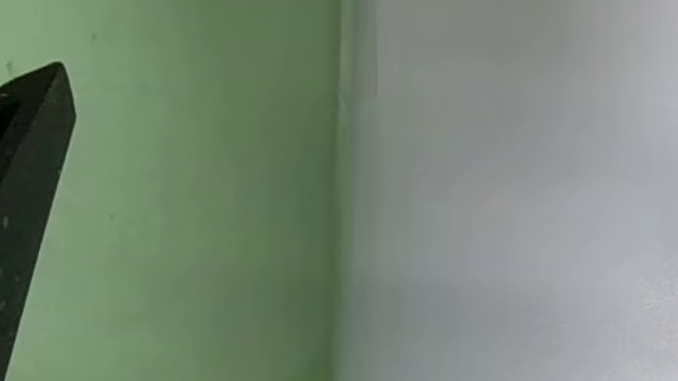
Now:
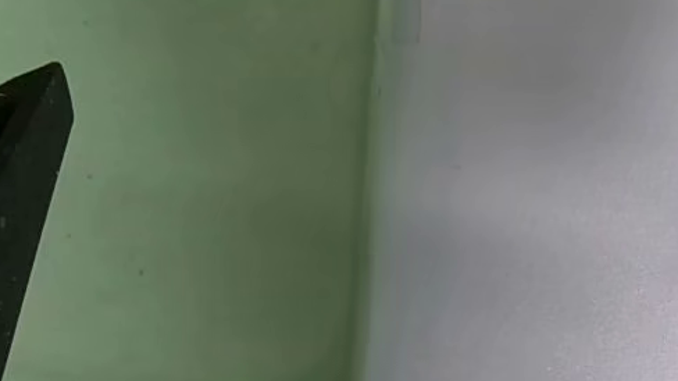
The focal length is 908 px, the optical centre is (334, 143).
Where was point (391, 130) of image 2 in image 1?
[356, 169]
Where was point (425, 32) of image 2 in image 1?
[381, 87]
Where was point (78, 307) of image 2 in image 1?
[98, 333]
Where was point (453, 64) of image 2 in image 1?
[405, 112]
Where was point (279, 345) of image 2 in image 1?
[268, 359]
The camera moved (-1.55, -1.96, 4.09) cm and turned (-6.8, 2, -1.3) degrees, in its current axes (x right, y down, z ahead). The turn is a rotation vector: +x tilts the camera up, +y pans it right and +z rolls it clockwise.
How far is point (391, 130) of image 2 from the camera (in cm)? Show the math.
Match in image 1: (356, 169)
Lens distortion: small
With the camera's turn undone = (356, 169) rotated by (6.8, -2, 1.3) degrees = (325, 61)
Shift in y = 61 - 130 = -69 px
Pixels from centre = 61 - 143 = -82 px
Depth = (focal length · move down - pixels from centre · move ahead) / shift = (908 · (-1.96) - (-82) · 4.09) / (-69) = (-1779.68 - (-335.38)) / (-69) = -1444.3 / (-69) = 20.9 cm
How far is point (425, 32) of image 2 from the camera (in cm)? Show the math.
Match in image 1: (381, 87)
Lens distortion: small
With the camera's turn undone = (381, 87) rotated by (6.8, -2, 1.3) degrees = (352, -22)
Shift in x = 352 - 425 = -73 px
Pixels from centre = 352 - 334 = 18 px
Depth = (focal length · move right - pixels from centre · move ahead) / shift = (908 · (-1.55) - 18 · 4.09) / (-73) = (-1407.4 - 73.62) / (-73) = -1481.02 / (-73) = 20.3 cm
